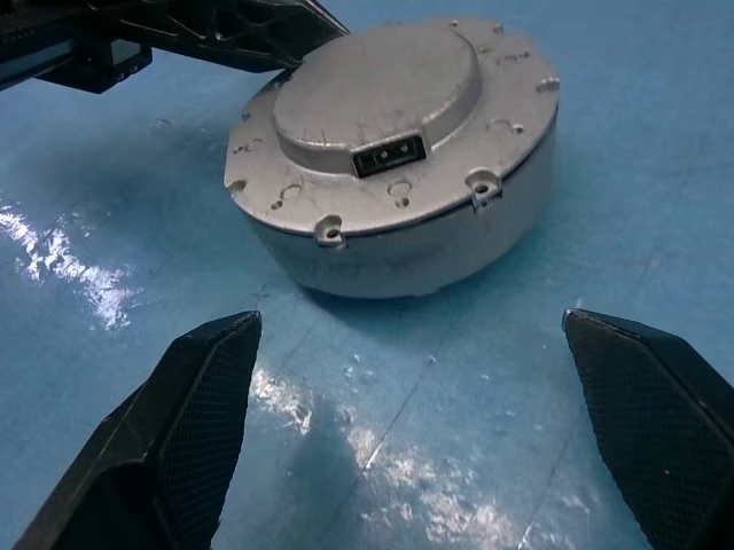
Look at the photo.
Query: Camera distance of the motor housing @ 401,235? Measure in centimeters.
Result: Around 10.2 cm
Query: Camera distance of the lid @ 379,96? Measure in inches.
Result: Around 4.5 in
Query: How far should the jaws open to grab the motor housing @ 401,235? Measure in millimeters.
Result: Around 86 mm
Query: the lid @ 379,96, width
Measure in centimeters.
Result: Around 8.8 cm
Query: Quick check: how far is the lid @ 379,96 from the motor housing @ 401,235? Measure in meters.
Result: Around 0.039 m
